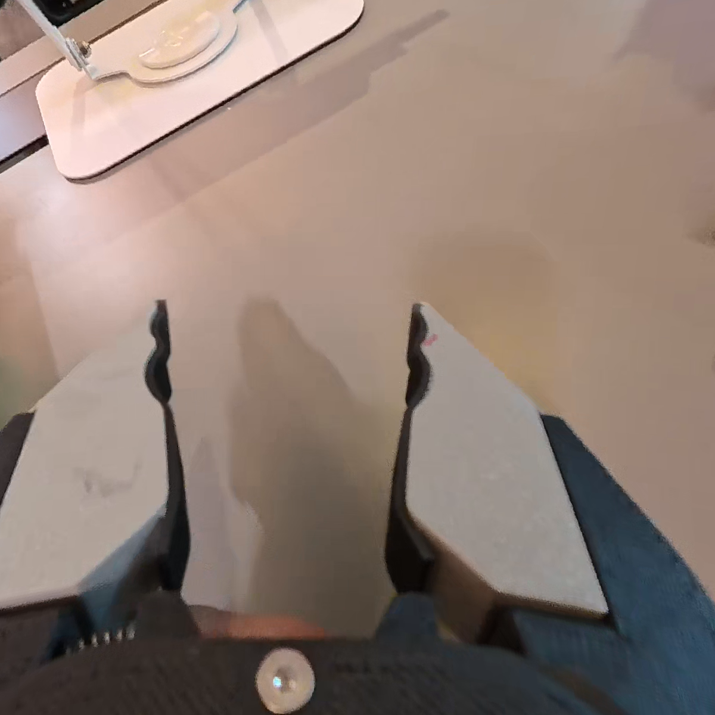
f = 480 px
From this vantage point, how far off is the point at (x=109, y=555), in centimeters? 6.2 cm.
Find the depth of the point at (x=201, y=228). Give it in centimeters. 23.9 cm.
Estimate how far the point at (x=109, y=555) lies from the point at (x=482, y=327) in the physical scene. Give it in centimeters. 15.3 cm.
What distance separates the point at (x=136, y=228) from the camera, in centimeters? 24.8 cm.
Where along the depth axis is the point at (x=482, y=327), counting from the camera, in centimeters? 18.8 cm.
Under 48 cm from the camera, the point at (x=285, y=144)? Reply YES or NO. YES.
